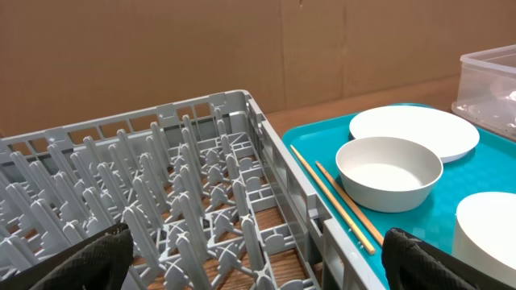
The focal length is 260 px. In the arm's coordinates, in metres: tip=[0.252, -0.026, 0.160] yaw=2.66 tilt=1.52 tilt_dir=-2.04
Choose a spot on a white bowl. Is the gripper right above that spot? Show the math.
White bowl: at (389, 167)
Where the gripper would land: below the picture
Error right in the picture ≈ 0.164 m
Error up in the picture ≈ 0.238 m
Picture right, in the arm's axes = (cos(yaw), sin(yaw)) = (cos(2.66), sin(2.66)) = (-0.886, 0.463)
Picture up, in the arm's axes = (-sin(yaw), cos(yaw)) = (-0.463, -0.886)
Move = error right · picture right + error up · picture up = 0.164 · (-0.886, 0.463) + 0.238 · (-0.463, -0.886) = (-0.255, -0.135) m
Target = tip + move = (0.252, -0.026) + (-0.255, -0.135) = (-0.003, -0.161) m
Distance to move = √((-0.255)² + (-0.135)²) = 0.289 m
Lined up (within 0.02 m)? 0.289 ≥ 0.02, so no
